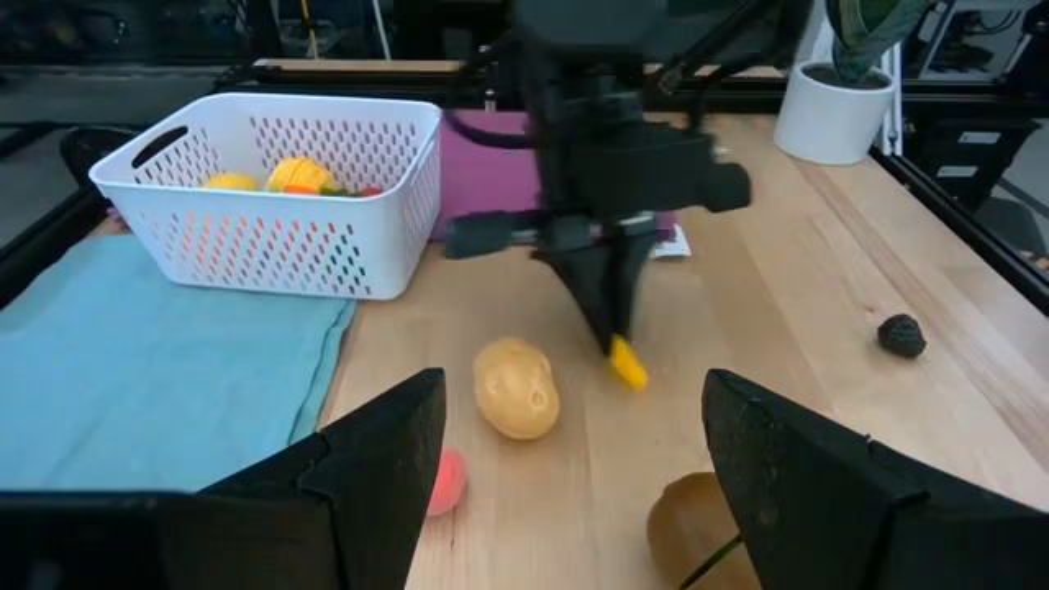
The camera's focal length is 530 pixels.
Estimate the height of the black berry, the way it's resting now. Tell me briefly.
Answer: It's 2.0 cm tall.
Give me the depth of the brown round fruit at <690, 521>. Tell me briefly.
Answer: Approximately 20.9 cm.
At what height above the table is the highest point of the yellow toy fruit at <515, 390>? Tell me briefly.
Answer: Its top is 3.4 cm up.
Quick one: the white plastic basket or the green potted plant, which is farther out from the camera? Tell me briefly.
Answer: The green potted plant is the more distant one.
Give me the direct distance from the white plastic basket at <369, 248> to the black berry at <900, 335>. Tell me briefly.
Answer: 32.9 cm
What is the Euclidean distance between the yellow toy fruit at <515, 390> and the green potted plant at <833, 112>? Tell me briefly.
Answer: Straight line: 44.0 cm.
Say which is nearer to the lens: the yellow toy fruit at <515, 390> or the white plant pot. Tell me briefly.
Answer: The yellow toy fruit is closer to the camera.
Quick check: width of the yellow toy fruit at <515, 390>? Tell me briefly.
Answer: 4.1 cm, roughly.
